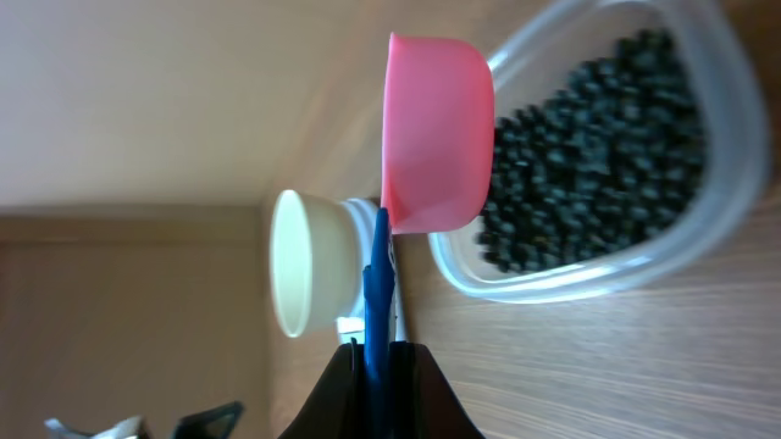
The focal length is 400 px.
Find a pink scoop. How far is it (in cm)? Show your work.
Pixel: (437, 115)
Endpoints: (434, 231), (441, 39)
Size in the image = √((441 - 434)² + (231 - 39)²) = 192 px
True size ≈ 6.5 cm
Depth = focal length × true size / size in the image = 400 × 6.5 / 192 = 13.5 cm
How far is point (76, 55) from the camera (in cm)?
54.5
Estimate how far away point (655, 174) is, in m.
0.168
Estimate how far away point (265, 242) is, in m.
1.125
